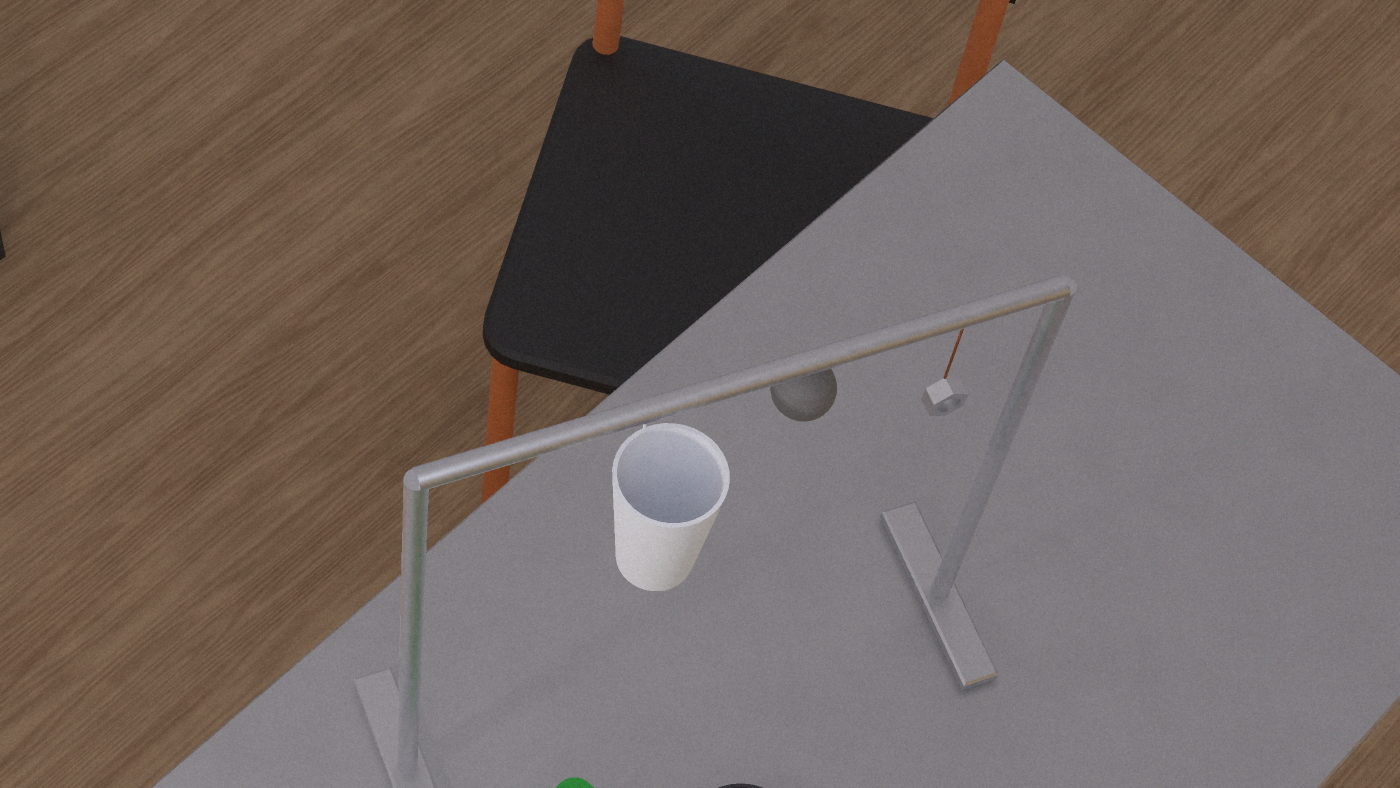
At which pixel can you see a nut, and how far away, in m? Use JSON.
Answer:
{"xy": [944, 396], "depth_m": 1.839}

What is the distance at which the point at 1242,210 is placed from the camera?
350.1 centimetres

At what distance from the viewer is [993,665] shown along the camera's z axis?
215.9 centimetres

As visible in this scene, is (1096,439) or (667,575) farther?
(1096,439)

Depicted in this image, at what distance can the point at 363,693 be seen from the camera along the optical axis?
2.092 m

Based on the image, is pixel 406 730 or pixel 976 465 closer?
pixel 406 730

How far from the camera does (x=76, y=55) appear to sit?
3.434m

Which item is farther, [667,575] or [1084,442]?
[1084,442]

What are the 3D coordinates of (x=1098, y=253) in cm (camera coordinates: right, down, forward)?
(34.0, -12.0, 237.5)

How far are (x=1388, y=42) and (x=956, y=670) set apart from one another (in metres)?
1.797

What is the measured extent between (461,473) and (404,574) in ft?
0.421

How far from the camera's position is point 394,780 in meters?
2.060

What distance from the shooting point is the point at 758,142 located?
2.912m

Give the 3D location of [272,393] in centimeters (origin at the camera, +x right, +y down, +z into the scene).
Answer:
(-49.6, -0.1, 322.8)

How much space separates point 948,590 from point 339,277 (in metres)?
1.337

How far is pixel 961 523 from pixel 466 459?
0.523 m

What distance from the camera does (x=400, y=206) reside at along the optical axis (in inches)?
132.82

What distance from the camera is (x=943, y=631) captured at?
2.168m
